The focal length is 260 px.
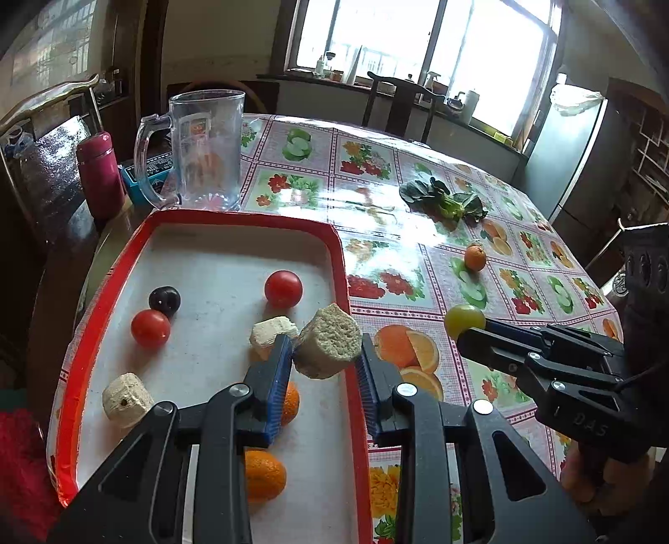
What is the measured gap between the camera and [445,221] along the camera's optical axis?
0.39 metres

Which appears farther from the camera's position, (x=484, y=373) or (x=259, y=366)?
(x=484, y=373)

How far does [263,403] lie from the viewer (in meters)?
0.07

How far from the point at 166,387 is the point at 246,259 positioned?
0.14 metres

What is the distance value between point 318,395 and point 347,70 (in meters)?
1.68

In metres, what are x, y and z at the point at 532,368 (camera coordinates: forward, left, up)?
(0.089, -0.104, -0.046)

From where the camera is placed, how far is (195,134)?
0.655 feet

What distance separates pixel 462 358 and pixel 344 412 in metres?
0.13

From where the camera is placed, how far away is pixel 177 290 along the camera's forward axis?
210 millimetres

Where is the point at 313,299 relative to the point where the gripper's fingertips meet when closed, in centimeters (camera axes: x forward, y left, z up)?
(10.3, 0.7, 1.2)

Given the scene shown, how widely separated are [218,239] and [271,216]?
63 millimetres

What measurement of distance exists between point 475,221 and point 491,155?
1.50 metres

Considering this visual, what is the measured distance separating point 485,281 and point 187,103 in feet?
1.34

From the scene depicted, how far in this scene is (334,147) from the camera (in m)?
0.42

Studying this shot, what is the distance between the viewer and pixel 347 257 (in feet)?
0.94

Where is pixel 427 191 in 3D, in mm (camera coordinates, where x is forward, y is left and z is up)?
(417, -191, 150)

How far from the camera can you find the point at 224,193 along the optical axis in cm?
27.0

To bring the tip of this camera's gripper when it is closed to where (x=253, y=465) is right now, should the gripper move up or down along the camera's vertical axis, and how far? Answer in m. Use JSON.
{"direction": "down", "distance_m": 0.070}

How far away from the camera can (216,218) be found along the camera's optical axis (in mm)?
252

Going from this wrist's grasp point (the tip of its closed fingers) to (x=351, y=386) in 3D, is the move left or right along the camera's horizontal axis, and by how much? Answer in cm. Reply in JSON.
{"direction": "right", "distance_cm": 2.1}

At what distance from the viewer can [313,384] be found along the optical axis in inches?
7.05

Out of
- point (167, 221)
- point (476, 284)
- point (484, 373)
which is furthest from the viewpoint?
point (476, 284)

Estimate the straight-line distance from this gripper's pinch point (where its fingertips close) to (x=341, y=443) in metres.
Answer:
0.09

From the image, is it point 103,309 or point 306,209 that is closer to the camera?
point 103,309

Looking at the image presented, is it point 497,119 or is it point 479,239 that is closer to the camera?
point 479,239

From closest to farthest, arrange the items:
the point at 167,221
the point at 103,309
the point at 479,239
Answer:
the point at 103,309
the point at 167,221
the point at 479,239

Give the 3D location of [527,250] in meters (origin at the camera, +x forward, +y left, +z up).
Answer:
(0.394, -0.415, 0.049)
